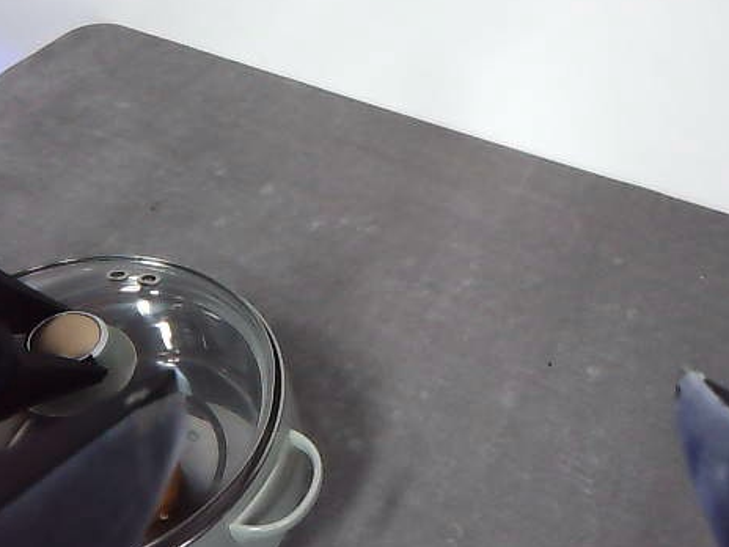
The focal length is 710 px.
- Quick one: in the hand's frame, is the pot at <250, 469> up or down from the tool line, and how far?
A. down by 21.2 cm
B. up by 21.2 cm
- A
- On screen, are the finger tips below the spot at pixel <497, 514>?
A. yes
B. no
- B
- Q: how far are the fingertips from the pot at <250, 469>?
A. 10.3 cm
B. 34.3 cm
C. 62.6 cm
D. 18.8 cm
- B
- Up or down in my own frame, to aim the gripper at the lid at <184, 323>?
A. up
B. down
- B
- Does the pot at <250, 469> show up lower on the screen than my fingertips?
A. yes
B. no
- A
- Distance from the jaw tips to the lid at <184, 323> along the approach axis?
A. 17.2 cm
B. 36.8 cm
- B
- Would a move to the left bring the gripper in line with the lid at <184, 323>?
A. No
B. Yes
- B
